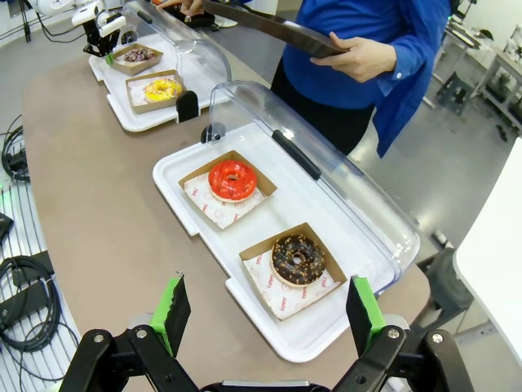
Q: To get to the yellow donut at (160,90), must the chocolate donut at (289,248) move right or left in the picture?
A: left
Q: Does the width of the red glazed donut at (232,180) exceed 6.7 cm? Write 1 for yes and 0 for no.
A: 1
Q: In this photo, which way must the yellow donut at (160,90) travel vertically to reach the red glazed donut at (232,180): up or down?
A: down
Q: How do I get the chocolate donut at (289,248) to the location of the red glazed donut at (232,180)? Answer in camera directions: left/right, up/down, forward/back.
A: left 10.0 cm; up 12.0 cm; forward 5.9 cm
